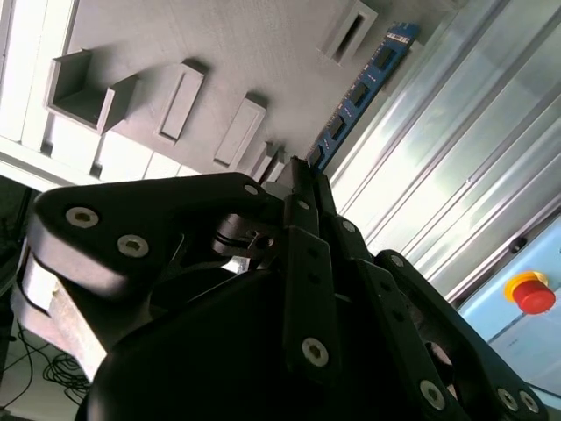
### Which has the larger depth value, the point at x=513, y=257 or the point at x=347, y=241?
point at x=513, y=257

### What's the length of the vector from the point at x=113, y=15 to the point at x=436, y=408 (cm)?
26.3

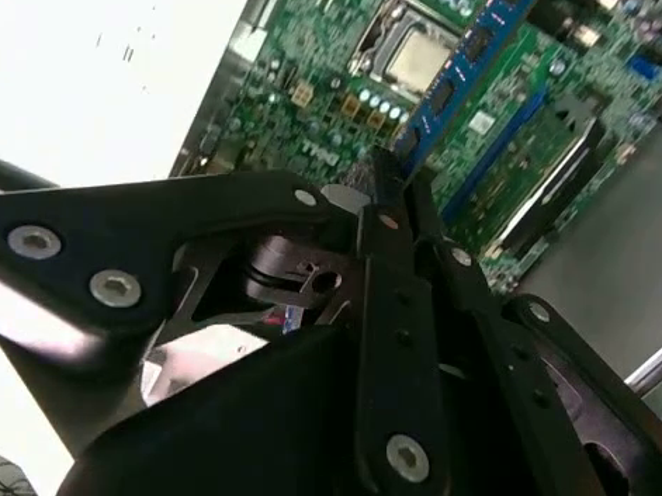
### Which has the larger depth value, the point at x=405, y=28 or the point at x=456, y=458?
point at x=405, y=28

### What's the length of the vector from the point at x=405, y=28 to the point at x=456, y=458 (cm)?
28.5

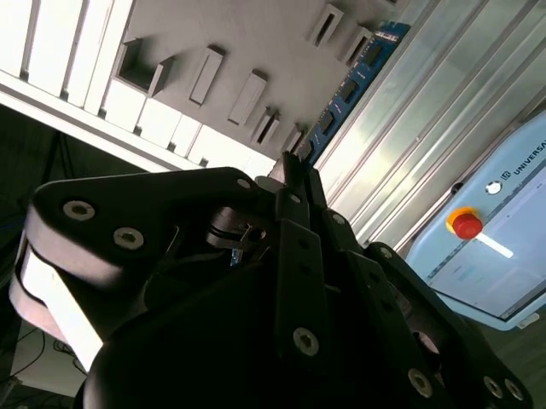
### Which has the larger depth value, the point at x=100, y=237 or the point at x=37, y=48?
point at x=37, y=48

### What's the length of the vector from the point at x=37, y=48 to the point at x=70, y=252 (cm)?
36.0

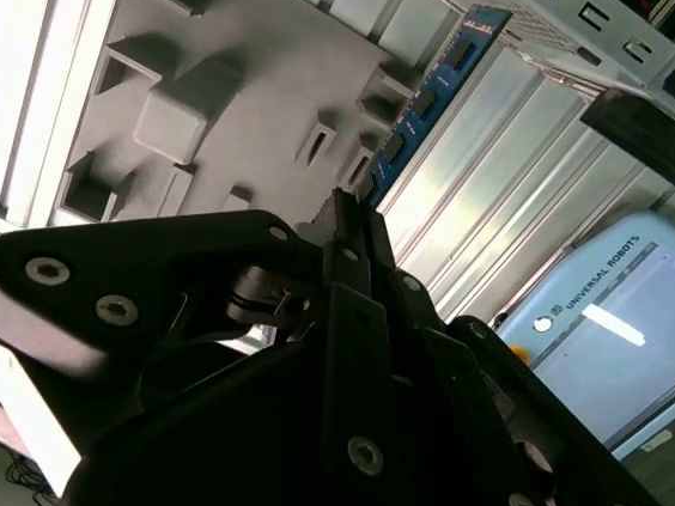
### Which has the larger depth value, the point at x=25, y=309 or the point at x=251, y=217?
point at x=251, y=217

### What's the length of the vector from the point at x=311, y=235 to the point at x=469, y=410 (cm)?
6.9

